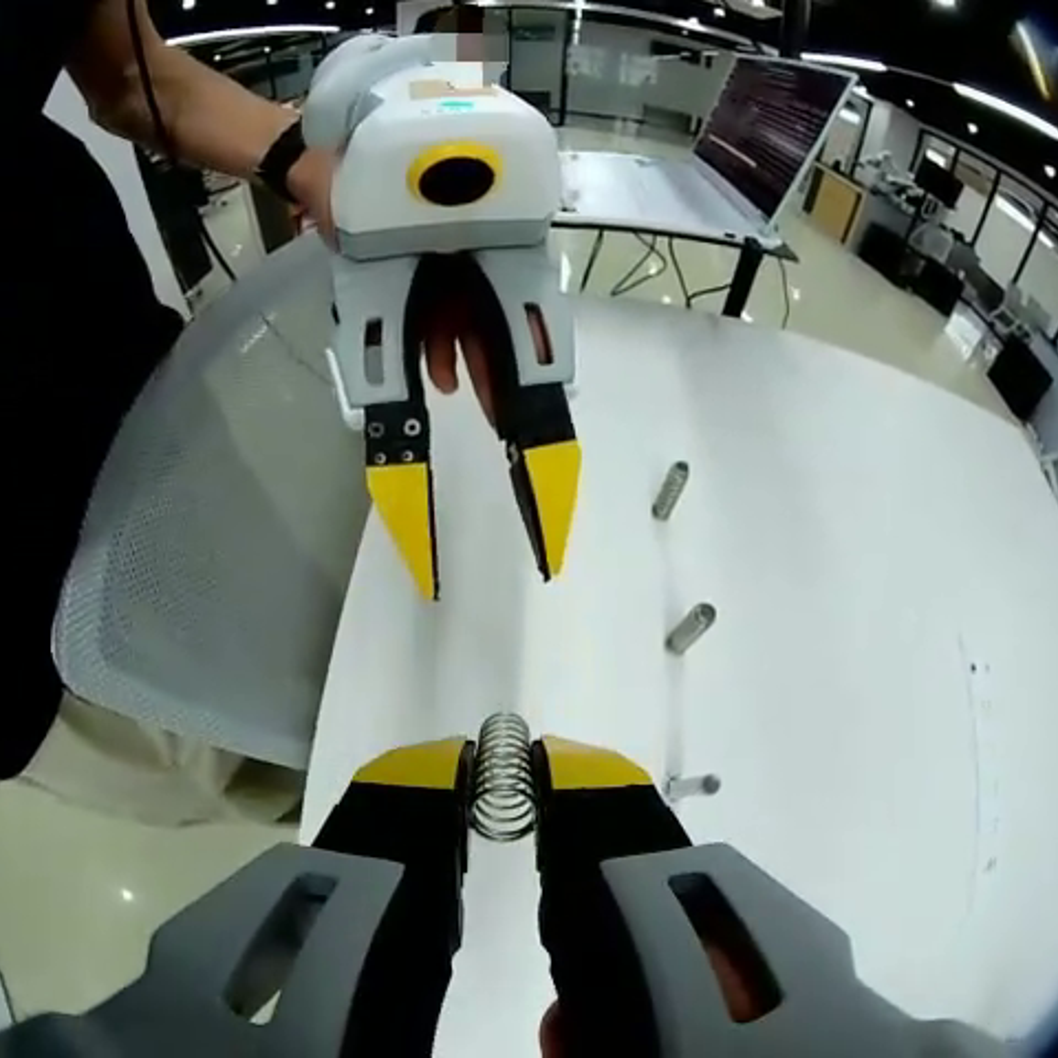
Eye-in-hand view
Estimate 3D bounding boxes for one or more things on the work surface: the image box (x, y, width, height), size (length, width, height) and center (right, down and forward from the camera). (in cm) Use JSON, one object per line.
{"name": "small metal cylinder", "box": [666, 602, 50, 53], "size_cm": [1.6, 1.5, 5.6], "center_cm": [10.0, 6.5, 27.9]}

